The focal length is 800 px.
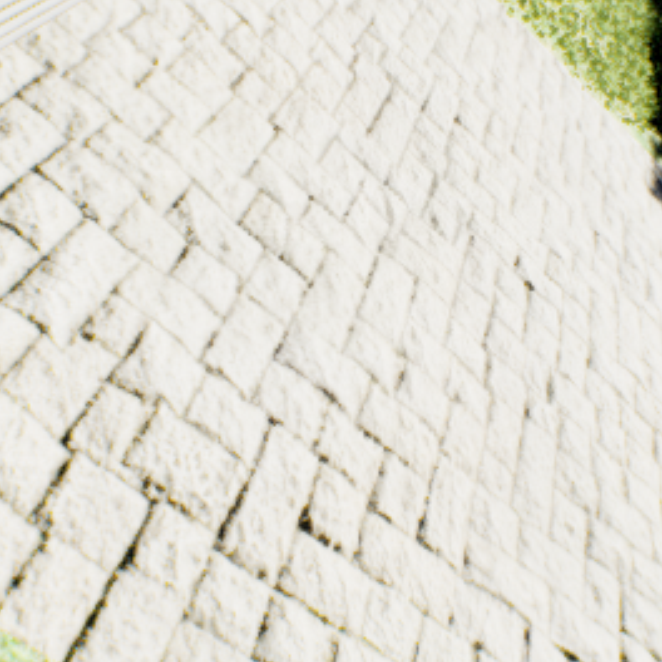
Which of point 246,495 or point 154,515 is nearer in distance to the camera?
point 154,515

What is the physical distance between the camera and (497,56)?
9730 millimetres

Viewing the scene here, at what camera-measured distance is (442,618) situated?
492 centimetres

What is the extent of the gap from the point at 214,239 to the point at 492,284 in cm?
285

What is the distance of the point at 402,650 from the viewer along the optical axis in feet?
15.2

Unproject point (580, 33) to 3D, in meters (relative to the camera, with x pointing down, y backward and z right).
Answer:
(-4.95, -12.49, 4.16)

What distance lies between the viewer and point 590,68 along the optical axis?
11888 millimetres

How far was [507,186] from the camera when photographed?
8136mm

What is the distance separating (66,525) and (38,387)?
0.67 meters

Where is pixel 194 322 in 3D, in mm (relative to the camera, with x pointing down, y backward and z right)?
(-77, -4812, -770)

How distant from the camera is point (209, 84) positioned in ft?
19.4

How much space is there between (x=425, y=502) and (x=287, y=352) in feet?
4.30

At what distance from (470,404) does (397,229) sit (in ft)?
5.10

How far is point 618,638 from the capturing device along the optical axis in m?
5.81

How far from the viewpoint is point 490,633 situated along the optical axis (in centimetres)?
509

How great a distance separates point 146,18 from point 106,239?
6.89ft

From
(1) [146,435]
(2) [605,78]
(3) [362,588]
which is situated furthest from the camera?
(2) [605,78]

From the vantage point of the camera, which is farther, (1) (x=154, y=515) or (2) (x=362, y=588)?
(2) (x=362, y=588)

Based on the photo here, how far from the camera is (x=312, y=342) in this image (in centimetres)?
532

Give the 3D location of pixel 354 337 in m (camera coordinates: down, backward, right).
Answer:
(0.02, -5.60, 0.19)

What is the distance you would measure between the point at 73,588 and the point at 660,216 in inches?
364

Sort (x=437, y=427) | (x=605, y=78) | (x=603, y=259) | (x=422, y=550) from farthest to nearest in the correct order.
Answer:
(x=605, y=78)
(x=603, y=259)
(x=437, y=427)
(x=422, y=550)

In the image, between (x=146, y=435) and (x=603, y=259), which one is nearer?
(x=146, y=435)
